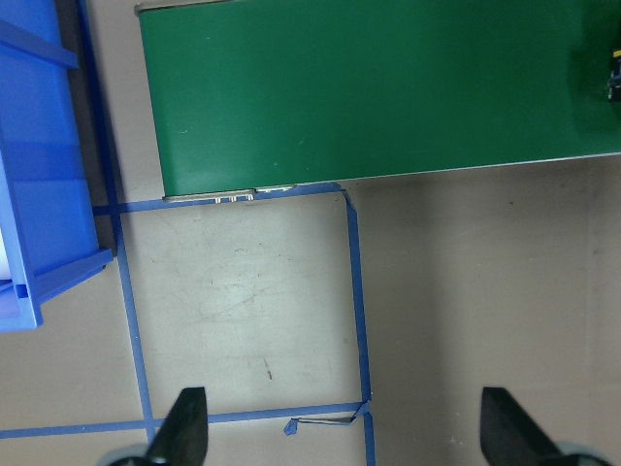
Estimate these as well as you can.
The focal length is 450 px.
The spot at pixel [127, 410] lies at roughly 487 mm from the camera.
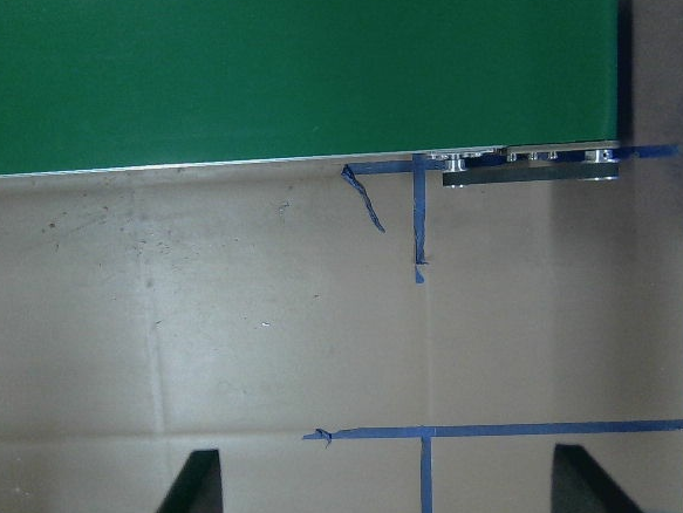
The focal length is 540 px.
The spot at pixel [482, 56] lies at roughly 385 mm from the camera.
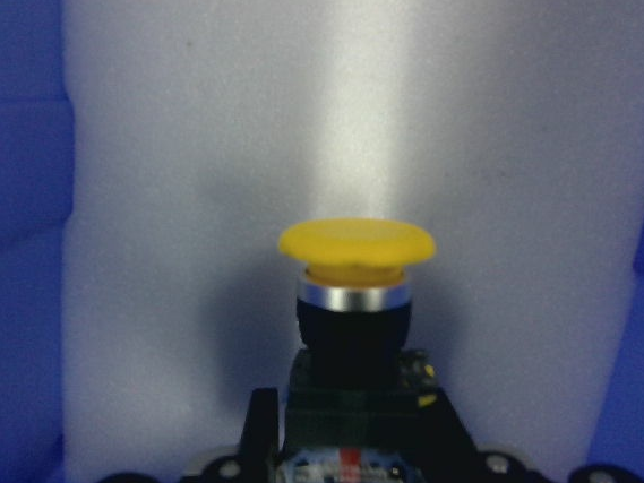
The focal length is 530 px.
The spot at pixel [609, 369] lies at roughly 175 mm from the camera.
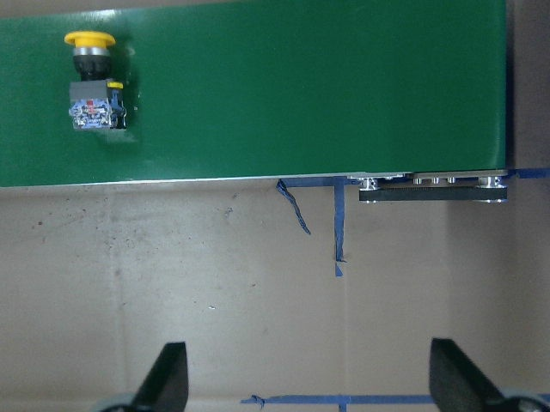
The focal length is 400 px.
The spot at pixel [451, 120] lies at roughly 338 mm from the camera.
